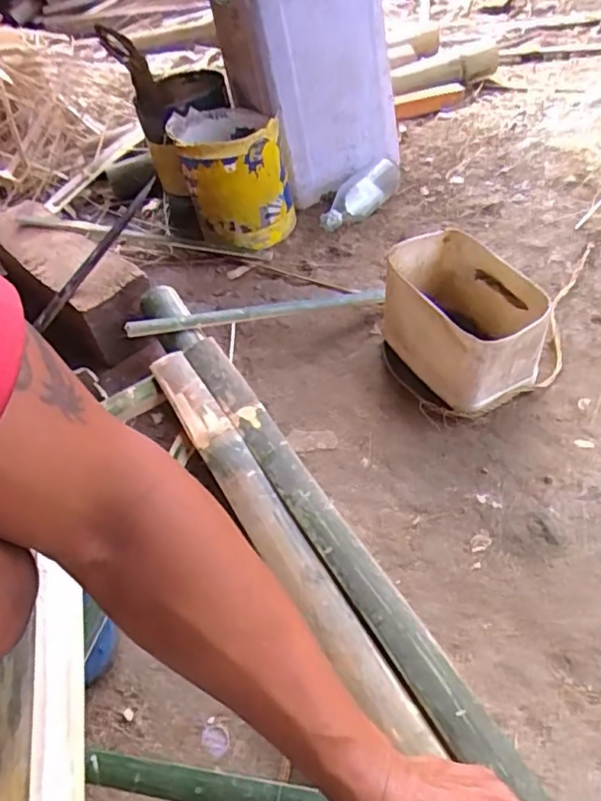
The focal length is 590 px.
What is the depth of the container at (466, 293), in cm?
67.5
